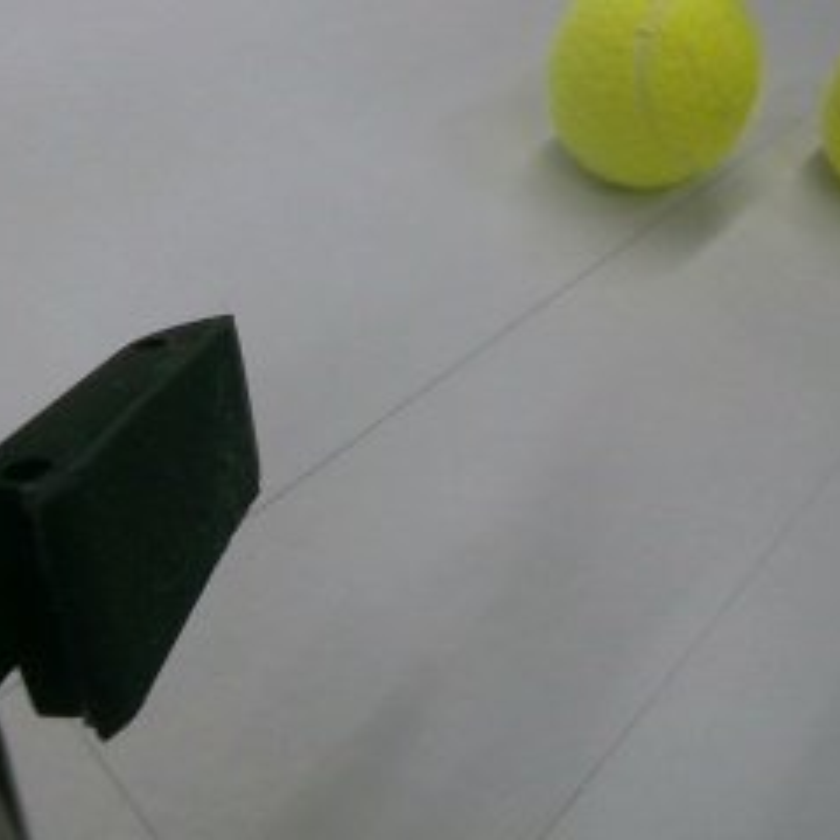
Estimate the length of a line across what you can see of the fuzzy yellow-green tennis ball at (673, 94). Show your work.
Physical size ≈ 6.1 cm
Edge pixels: (551, 94), (754, 94)
Apparent size = 754 − 551 = 203 px
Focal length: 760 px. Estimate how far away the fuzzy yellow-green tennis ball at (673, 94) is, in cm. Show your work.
Depth = focal length × physical size ÷ apparent size = 760 × 6.1 ÷ 203 = 22.8 cm
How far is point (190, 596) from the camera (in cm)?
8.1
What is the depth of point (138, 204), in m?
0.224
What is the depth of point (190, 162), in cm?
23.9
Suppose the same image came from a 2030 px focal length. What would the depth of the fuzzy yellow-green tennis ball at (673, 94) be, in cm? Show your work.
Depth = focal length × physical size ÷ apparent size = 2030 × 6.1 ÷ 203 = 61.0 cm
